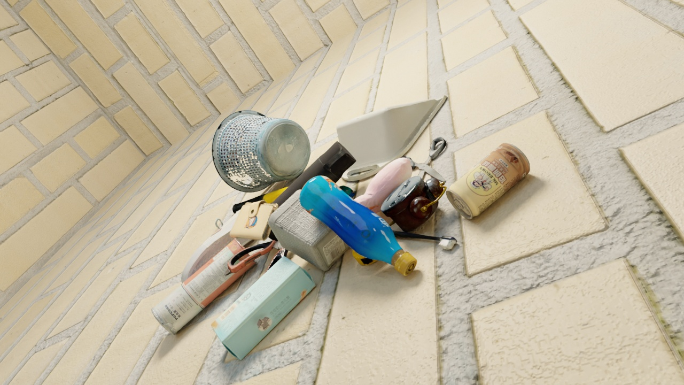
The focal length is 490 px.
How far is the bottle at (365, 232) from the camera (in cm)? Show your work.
Opposite edges: (305, 184), (412, 270)
Physical span across the view ≈ 21.0 cm
Span in the image = sqrt((412 - 305)^2 + (270 - 184)^2) = 137 px
Distance from the camera = focal length * physical span / span in the image = 490 * 21.0 / 137 = 75.1 cm
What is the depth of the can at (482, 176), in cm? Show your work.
Opposite edges: (454, 208), (523, 152)
Physical span across the view ≈ 13.0 cm
Span in the image = sqrt((523 - 454)^2 + (208 - 152)^2) = 89 px
Distance from the camera = focal length * physical span / span in the image = 490 * 13.0 / 89 = 71.6 cm
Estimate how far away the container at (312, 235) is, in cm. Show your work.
Opposite edges: (279, 206), (331, 266)
Physical span across the view ≈ 13.9 cm
Span in the image = sqrt((331 - 279)^2 + (266 - 206)^2) = 79 px
Distance from the camera = focal length * physical span / span in the image = 490 * 13.9 / 79 = 86.2 cm
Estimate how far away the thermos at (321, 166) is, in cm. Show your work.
Opposite edges: (277, 206), (343, 146)
Physical span across the view ≈ 18.8 cm
Span in the image = sqrt((343 - 277)^2 + (206 - 146)^2) = 89 px
Distance from the camera = focal length * physical span / span in the image = 490 * 18.8 / 89 = 103.5 cm
